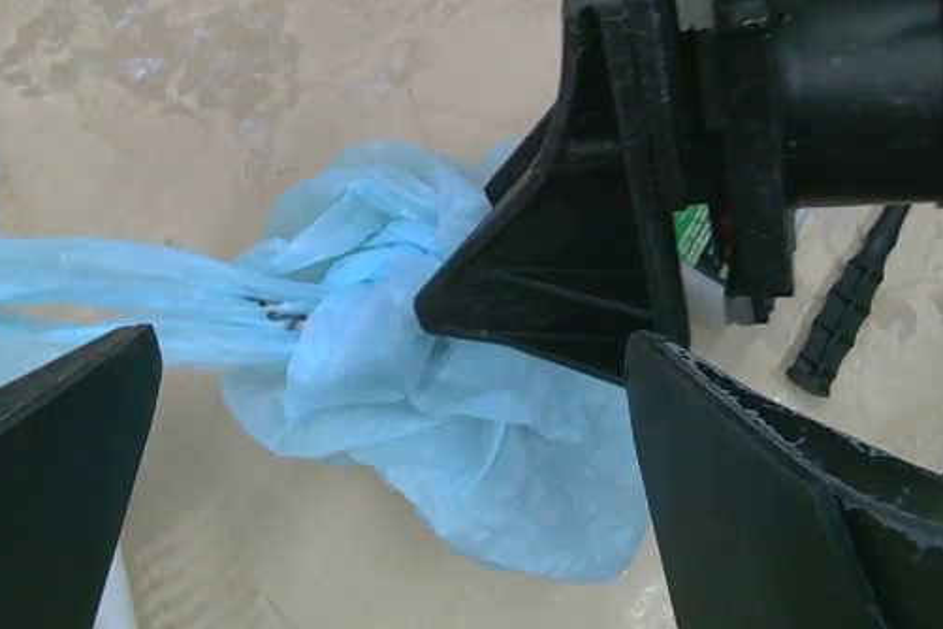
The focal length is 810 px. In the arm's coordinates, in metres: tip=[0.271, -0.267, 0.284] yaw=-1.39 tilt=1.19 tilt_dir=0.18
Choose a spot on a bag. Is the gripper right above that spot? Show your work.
Bag: pixel (488, 430)
Spot straight below the gripper: (403, 418)
Gap right in the image: about 0.027 m
Gap up in the image: about -0.004 m
Image right, in the arm's axes = (cos(yaw), sin(yaw)) = (cos(-1.39), sin(-1.39)) = (0.180, -0.984)
Image up, in the arm's axes = (-sin(yaw), cos(yaw)) = (0.984, 0.180)
Move = gap right * image right + gap up * image up = 0.027 * (0.180, -0.984) + (-0.004) * (0.984, 0.180) = (0.001, -0.027) m
Goal = tip + move = (0.271, -0.267) + (0.001, -0.027) = (0.272, -0.294) m
Distance to move = sqrt(0.001^2 + (-0.027)^2) = 0.027 m
Lined up (within 0.02 m)? 0.027 >= 0.02, so no
